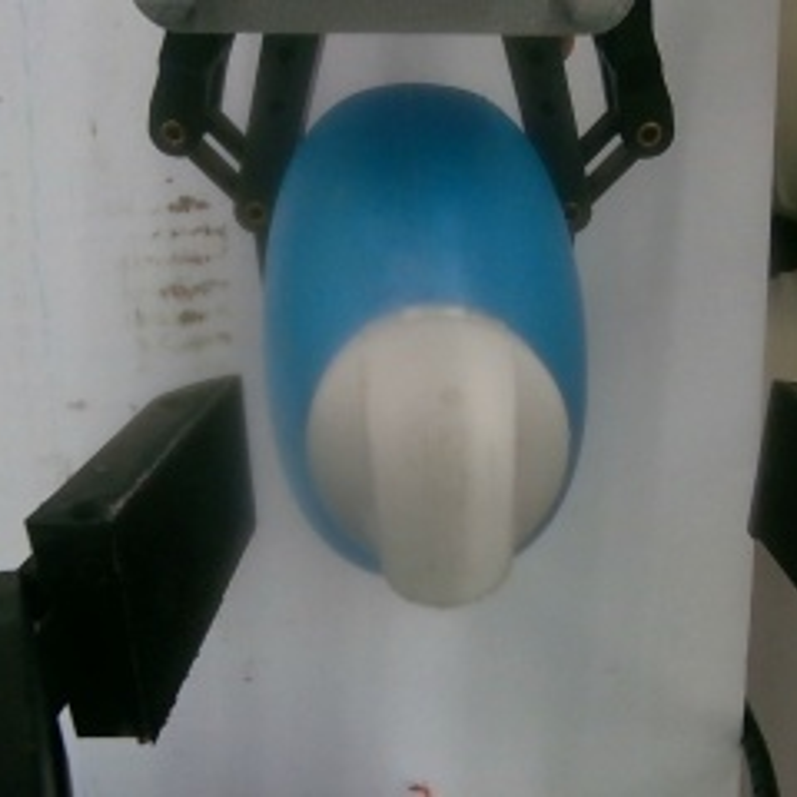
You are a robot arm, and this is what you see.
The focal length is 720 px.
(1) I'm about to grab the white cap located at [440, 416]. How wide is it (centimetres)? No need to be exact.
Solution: 3 cm
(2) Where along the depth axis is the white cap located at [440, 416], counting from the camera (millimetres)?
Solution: 84 mm
